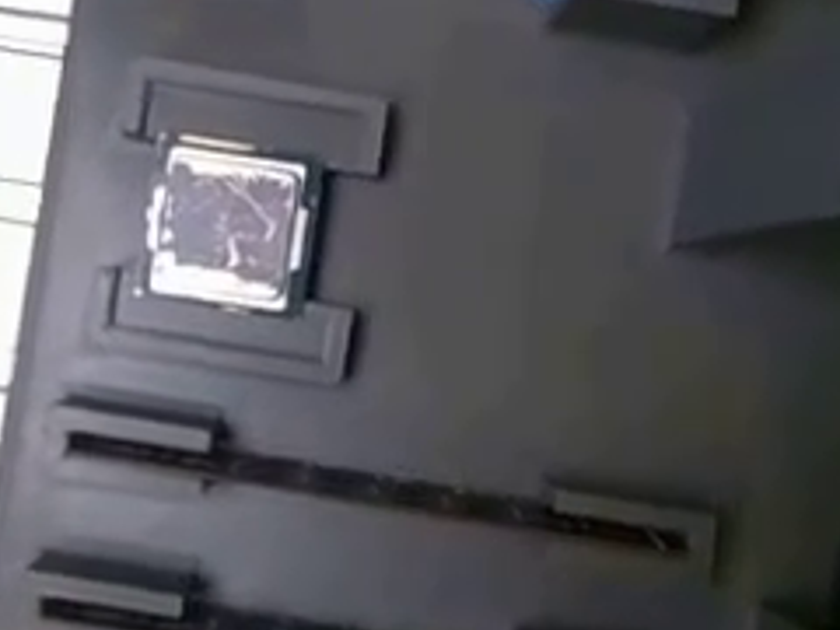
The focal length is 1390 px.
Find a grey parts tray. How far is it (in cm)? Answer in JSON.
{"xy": [512, 449], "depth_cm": 31.6}
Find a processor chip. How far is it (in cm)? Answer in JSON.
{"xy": [225, 222], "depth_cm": 30.4}
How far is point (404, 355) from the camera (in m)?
0.316
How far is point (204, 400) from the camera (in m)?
0.315
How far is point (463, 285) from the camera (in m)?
0.316
